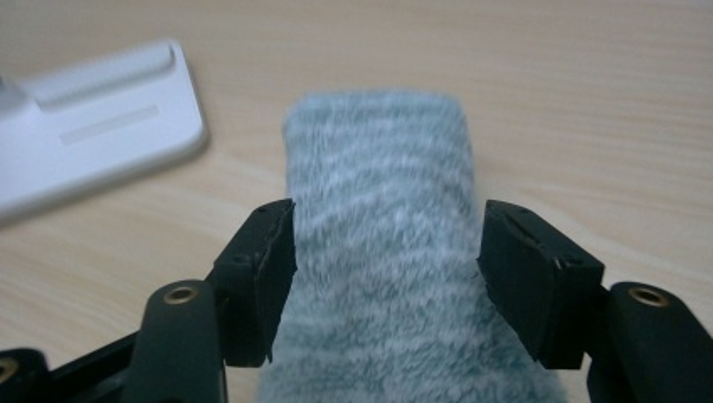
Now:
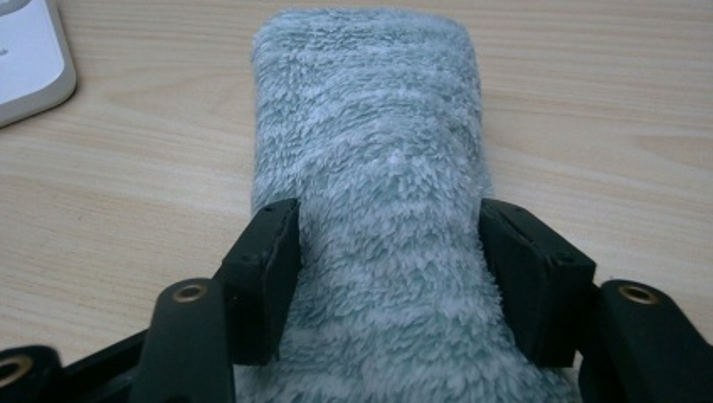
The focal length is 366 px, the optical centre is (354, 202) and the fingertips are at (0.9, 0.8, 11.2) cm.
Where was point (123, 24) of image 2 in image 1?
[244, 87]
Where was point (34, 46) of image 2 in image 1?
[179, 105]
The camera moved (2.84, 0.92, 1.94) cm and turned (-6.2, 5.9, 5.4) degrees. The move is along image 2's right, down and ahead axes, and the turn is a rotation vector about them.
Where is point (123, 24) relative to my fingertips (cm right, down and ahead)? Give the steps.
In image 1: (244, 87)
Lens distortion: small
With the camera's turn undone = (244, 87) rotated by (6.2, -5.9, -5.4) degrees = (183, 50)
Disparity in x = 183 − 123 = 60 px
Pixels from centre = 183 − 354 = -171 px
Depth = (focal length × move right − pixels from centre × move ahead) ÷ disparity = (366 × 2.84 − (-171) × 1.94) ÷ 60 = (1039.44 − (-331.74)) ÷ 60 = 1371.18 ÷ 60 = 22.9 cm
Right of the camera ≈ -14.7 cm
Down from the camera ≈ -11.2 cm
From the fingertips = (right, down, depth) − fingertips = (-14.7, -11.2, 22.9) − (0.9, 0.8, 11.2) = (-15.6, -12.0, 11.7) cm
Between the fingers? no
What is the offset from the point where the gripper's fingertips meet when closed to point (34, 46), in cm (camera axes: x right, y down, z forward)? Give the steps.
In image 1: (179, 105)
Lens distortion: small
With the camera's turn undone = (179, 105) rotated by (6.2, -5.9, -5.4) degrees = (112, 75)
Disparity in x = 112 − 34 = 78 px
Pixels from centre = 112 − 354 = -242 px
Depth = (focal length × move right − pixels from centre × move ahead) ÷ disparity = (366 × 2.84 − (-242) × 1.94) ÷ 78 = (1039.44 − (-469.48)) ÷ 78 = 1508.92 ÷ 78 = 19.3 cm
Right of the camera ≈ -17.0 cm
Down from the camera ≈ -8.4 cm
From the fingertips = (right, down, depth) − fingertips = (-17.0, -8.4, 19.3) − (0.9, 0.8, 11.2) = (-17.9, -9.2, 8.1) cm
Between the fingers? no
